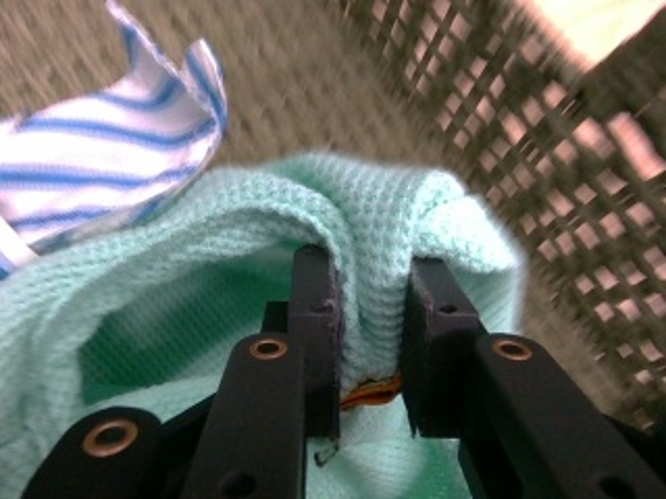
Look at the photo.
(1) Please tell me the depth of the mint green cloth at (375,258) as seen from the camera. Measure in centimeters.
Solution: 9.3 centimeters
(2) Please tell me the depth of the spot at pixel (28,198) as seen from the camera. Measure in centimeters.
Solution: 13.3 centimeters
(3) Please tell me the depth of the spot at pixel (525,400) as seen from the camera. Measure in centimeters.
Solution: 6.0 centimeters
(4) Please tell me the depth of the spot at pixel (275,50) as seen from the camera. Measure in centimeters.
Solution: 17.8 centimeters
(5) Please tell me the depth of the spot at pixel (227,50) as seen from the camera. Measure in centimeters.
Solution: 17.5 centimeters
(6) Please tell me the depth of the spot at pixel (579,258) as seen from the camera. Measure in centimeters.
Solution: 15.4 centimeters
